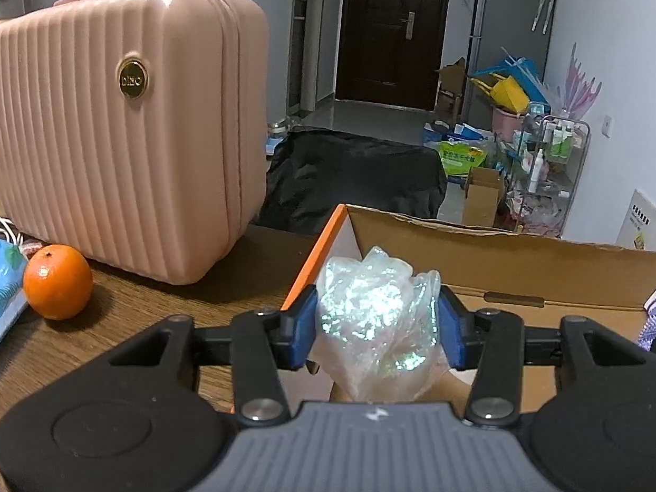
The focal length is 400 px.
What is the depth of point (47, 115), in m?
0.232
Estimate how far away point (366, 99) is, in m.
4.633
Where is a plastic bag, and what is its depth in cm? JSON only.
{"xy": [376, 344], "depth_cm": 12.9}
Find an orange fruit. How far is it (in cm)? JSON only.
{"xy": [57, 275], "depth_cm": 22.0}
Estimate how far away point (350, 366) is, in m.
0.130
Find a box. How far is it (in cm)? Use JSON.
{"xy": [484, 184], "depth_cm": 199.4}
